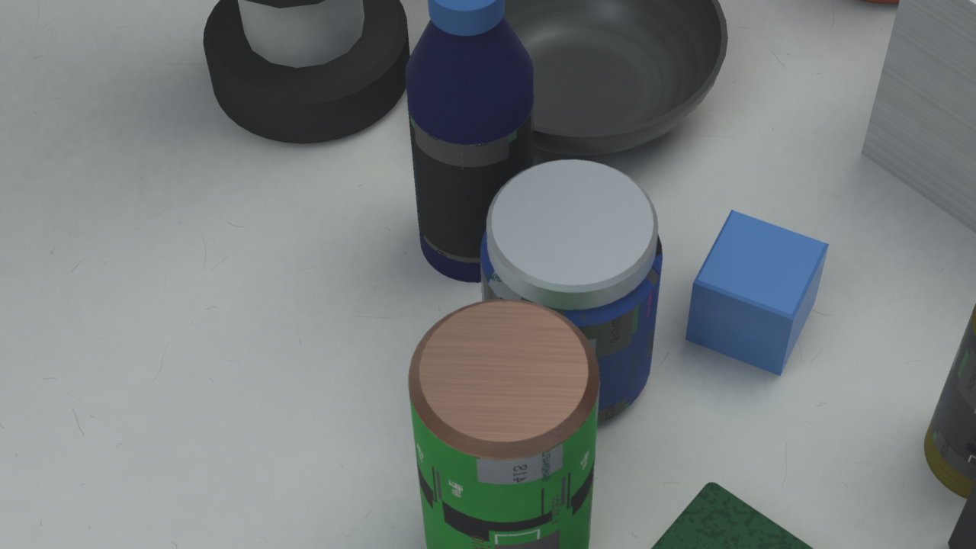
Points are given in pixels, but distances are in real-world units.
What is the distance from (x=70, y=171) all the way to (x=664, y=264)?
0.290 m

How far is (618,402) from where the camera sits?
65.3cm

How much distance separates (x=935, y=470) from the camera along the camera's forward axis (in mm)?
644

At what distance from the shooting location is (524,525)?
559 millimetres

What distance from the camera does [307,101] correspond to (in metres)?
0.740

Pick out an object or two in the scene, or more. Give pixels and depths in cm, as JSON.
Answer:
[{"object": "can", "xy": [505, 428], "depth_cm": 52.3}, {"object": "block", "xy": [755, 291], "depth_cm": 65.1}]

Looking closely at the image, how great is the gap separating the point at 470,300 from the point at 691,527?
15.9 centimetres

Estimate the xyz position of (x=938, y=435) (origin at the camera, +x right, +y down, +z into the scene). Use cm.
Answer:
(18.2, 6.5, 63.3)

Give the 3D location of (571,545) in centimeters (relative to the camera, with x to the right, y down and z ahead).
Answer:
(3.2, 10.2, 59.2)

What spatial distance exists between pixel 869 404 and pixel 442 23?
245mm

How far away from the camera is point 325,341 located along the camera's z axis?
695 mm

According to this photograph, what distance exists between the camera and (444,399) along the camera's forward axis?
530 mm

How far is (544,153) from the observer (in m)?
0.759

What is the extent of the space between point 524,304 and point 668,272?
6.90 inches

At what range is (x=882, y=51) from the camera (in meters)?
0.797

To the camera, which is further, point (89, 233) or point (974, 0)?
point (89, 233)

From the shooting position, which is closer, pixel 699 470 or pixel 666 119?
pixel 699 470

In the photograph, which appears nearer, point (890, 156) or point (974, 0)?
point (974, 0)
